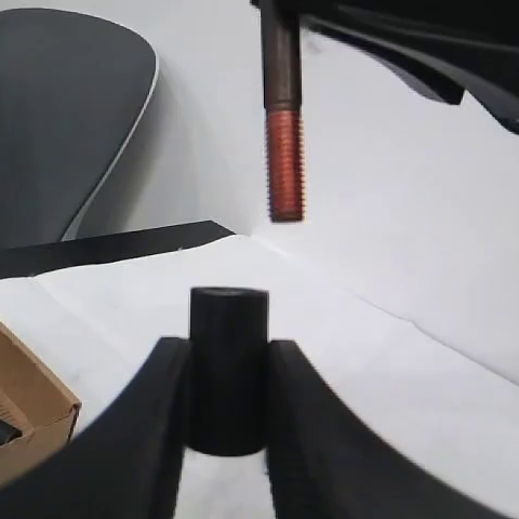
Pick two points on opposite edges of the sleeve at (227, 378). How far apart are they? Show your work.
Real size ≈ 3.3 cm
Edges: (227, 455), (229, 288)
Size in pixels = √((229 − 227)² + (455 − 288)²) = 167 px
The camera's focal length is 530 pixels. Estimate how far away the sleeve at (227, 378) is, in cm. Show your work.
Distance = focal length × real size / size in pixels = 530 × 3.3 / 167 = 10.5 cm
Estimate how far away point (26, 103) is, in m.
0.962
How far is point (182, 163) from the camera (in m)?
0.904
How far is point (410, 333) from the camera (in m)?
0.650
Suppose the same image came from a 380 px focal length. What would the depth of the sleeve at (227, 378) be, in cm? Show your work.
Distance = focal length × real size / size in pixels = 380 × 3.3 / 167 = 7.5 cm
